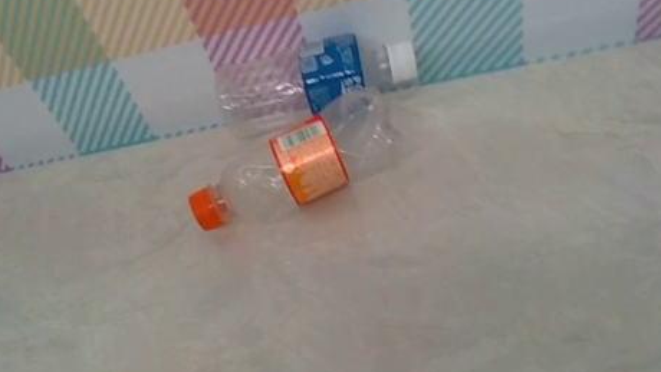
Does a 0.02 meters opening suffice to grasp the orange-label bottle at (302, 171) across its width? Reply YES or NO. NO
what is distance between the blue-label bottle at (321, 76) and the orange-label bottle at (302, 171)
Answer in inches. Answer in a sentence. The distance separating the blue-label bottle at (321, 76) and the orange-label bottle at (302, 171) is roughly 3.8 inches.
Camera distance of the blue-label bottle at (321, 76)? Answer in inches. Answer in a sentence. The camera sees the blue-label bottle at (321, 76) at a depth of 17.2 inches.
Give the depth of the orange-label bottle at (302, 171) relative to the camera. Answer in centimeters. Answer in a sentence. From where the picture was taken, the orange-label bottle at (302, 171) is about 38.2 centimeters away.
